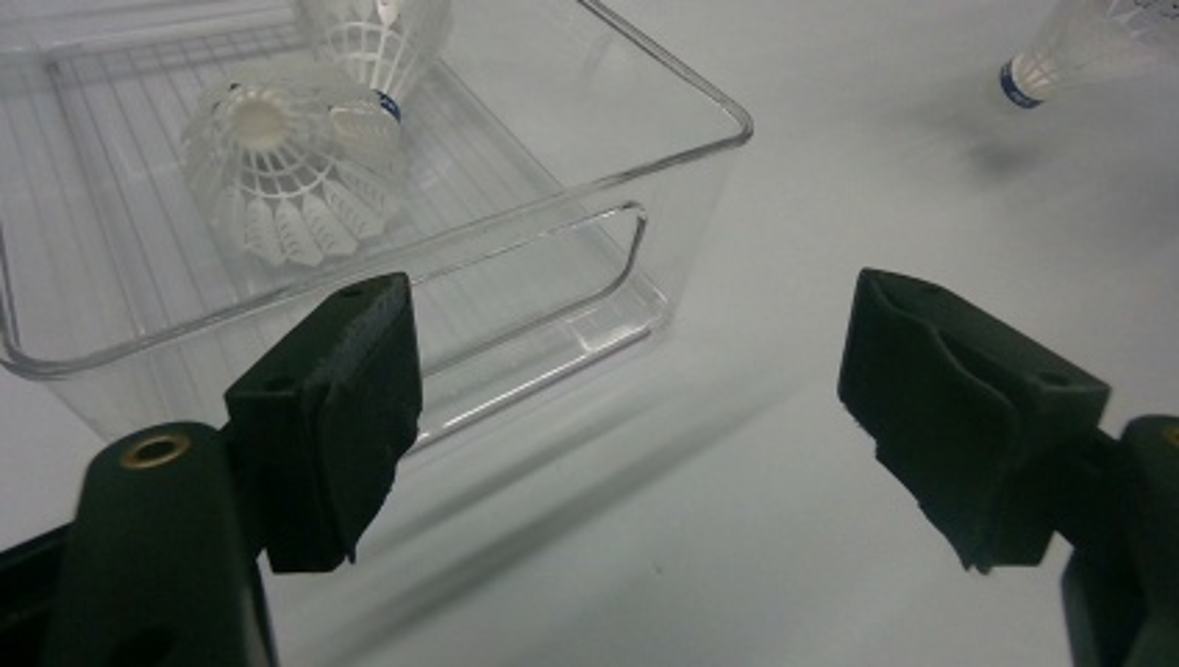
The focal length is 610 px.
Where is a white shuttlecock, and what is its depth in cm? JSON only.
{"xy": [293, 132], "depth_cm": 21.5}
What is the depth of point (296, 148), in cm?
21.7
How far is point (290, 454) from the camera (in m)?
0.070
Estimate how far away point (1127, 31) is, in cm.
24.3
